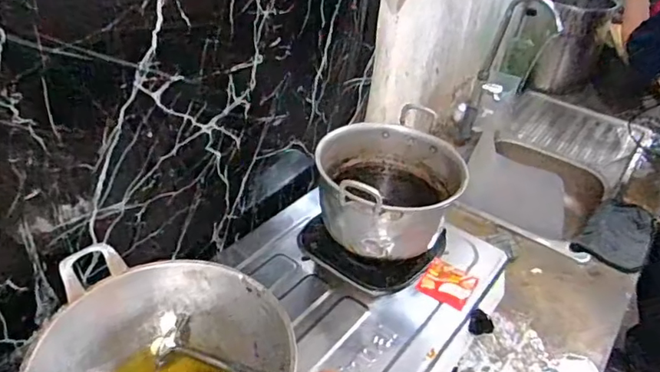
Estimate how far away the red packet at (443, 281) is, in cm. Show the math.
Edge pixels: (424, 272), (470, 296)
True size ≈ 8.2 cm
Size in pixels = √((470 - 424)² + (296 - 272)²) = 52 px
Focal length ≈ 520 px
Distance = focal length · true size / size in pixels = 520 · 8.2 / 52 = 82.0 cm
